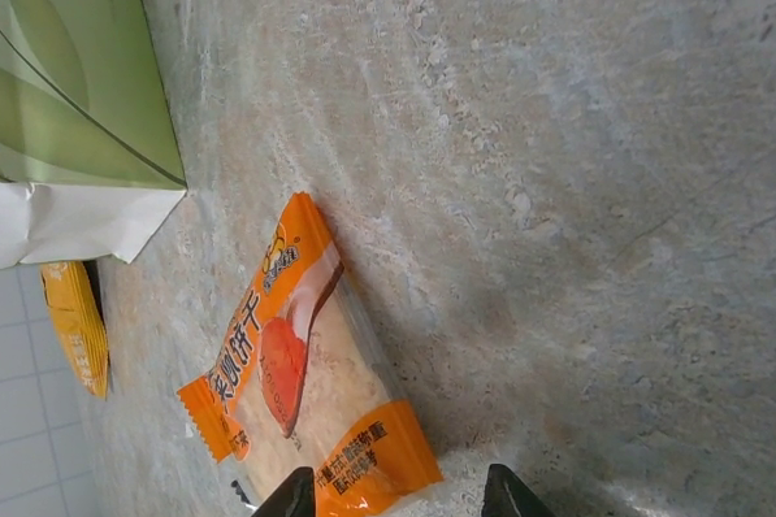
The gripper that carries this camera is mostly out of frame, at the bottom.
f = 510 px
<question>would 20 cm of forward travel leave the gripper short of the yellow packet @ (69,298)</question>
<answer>yes</answer>
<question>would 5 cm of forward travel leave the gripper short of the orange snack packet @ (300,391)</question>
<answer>no</answer>
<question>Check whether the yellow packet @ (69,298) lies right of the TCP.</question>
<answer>no</answer>
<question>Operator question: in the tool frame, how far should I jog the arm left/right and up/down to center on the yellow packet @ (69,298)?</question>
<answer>22.9 cm left, then 7.4 cm down</answer>
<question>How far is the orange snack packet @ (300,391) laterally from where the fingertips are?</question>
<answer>2.4 cm left</answer>
